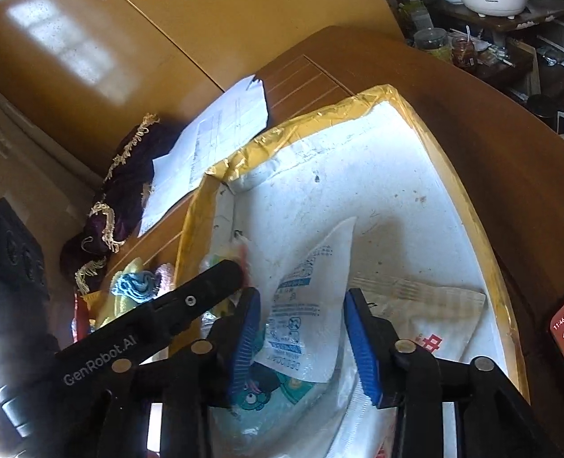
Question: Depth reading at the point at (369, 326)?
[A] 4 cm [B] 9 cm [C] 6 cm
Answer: B

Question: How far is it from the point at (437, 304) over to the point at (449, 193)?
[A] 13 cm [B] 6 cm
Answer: B

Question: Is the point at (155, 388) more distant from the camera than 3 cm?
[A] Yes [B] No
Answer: A

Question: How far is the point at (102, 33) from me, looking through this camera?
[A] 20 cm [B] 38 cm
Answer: B

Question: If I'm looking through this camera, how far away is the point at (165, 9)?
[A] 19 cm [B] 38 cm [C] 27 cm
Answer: B

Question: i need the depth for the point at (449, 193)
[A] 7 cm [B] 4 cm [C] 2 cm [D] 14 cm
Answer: D

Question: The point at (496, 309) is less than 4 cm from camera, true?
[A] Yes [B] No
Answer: B

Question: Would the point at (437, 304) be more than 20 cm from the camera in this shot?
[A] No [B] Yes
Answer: A

